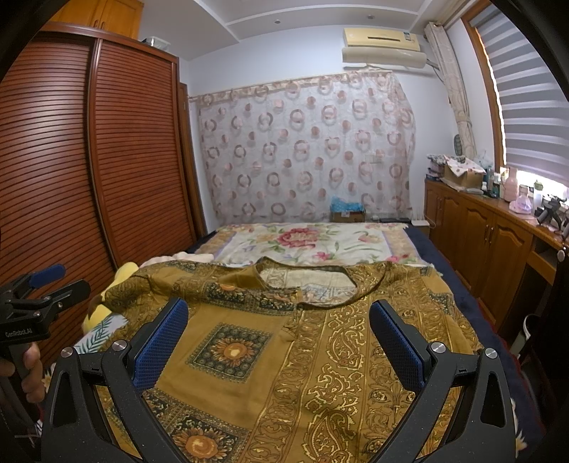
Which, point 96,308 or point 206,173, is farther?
point 206,173

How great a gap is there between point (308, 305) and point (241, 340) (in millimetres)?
121

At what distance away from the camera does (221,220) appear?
2.481m

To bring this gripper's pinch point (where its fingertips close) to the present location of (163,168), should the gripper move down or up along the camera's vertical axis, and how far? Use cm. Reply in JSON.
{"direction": "up", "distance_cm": 45.1}

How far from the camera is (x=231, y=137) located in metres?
2.115

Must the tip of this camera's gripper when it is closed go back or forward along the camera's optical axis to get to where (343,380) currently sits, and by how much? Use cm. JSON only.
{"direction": "forward", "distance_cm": 8.2}

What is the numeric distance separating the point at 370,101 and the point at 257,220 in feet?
5.706

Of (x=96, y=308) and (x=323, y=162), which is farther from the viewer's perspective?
(x=323, y=162)

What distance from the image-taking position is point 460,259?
125.7 cm

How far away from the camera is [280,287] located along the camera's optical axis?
41.6 cm

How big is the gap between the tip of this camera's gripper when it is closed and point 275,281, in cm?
31.2

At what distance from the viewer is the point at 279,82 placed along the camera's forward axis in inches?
71.54

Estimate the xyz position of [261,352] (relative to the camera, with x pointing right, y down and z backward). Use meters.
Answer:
(-0.024, 0.161, -0.272)

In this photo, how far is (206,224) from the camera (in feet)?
8.296

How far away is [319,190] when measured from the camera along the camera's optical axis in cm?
214.2

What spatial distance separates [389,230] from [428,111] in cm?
149.9

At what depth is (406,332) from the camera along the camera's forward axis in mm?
73

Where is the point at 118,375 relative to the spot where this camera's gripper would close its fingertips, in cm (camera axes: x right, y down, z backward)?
(-5.3, 0.9, 8.4)

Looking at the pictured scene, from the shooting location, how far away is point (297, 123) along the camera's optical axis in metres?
1.952

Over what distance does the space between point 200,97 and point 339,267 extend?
2.463m

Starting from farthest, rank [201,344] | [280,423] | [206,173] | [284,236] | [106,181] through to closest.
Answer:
[206,173], [284,236], [106,181], [201,344], [280,423]

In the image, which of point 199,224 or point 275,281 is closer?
point 275,281

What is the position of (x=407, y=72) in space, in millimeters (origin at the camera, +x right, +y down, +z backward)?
(1311, -1666, -1466)

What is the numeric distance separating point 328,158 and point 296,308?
1.950 m

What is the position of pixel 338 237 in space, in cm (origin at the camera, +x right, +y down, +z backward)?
(37.0, 0.7, -133.5)

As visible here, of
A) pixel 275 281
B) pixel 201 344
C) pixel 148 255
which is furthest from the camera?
pixel 148 255

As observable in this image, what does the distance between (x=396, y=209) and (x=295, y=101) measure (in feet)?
4.878
